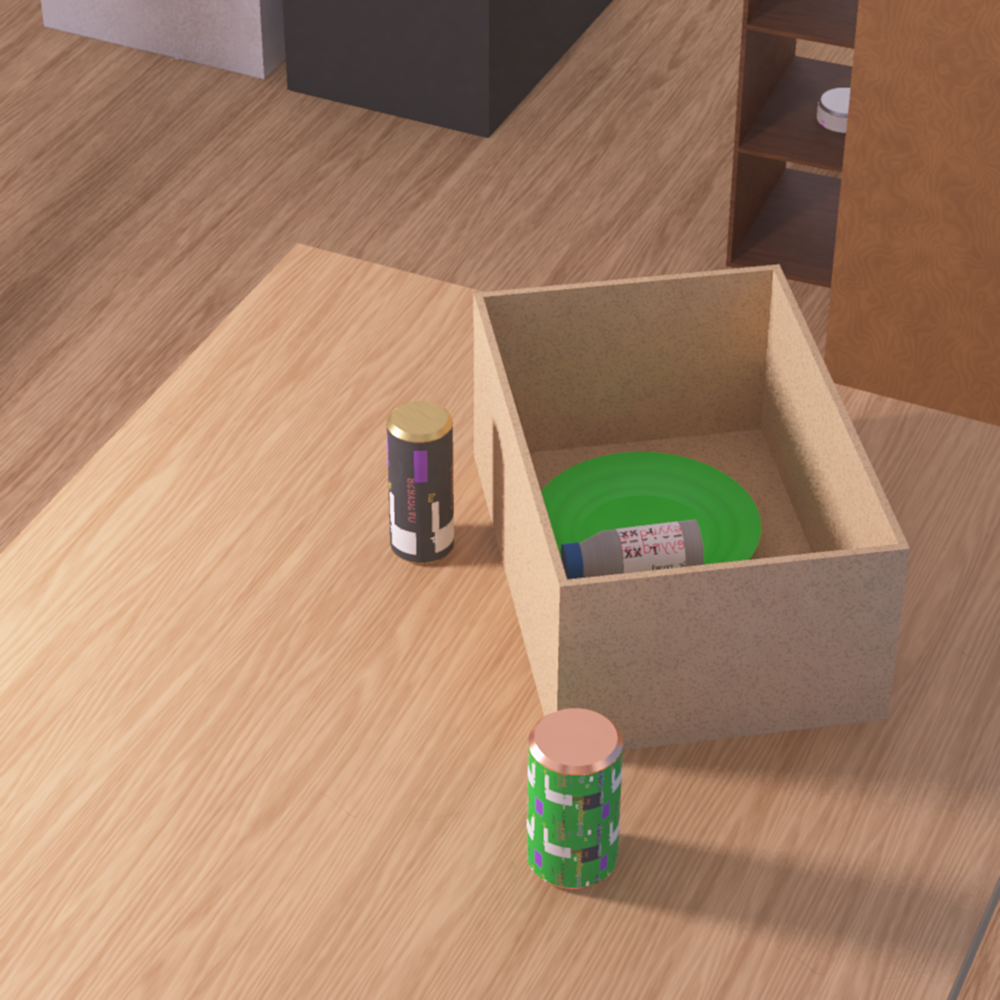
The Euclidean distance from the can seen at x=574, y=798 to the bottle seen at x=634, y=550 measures 1 ft.
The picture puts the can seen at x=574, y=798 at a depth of 6 ft.
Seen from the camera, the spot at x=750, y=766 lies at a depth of 7 ft.
